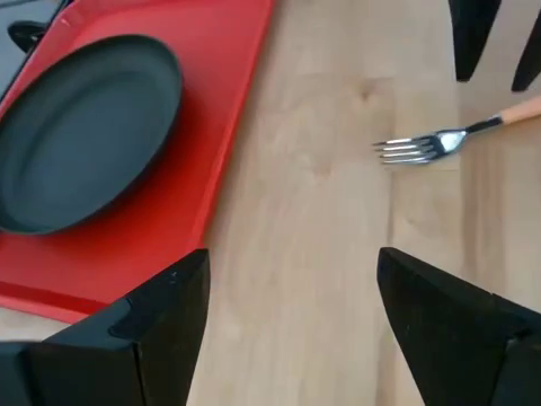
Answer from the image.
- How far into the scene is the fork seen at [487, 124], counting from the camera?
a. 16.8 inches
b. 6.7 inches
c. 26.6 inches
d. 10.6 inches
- d
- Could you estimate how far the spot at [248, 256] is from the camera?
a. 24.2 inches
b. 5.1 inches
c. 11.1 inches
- c
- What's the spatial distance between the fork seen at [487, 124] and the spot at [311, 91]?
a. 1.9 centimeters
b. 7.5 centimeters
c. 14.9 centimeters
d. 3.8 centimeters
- c
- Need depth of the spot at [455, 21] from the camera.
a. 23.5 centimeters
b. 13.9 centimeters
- a
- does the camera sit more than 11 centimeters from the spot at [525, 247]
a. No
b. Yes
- b
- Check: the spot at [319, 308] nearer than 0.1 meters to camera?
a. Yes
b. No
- b
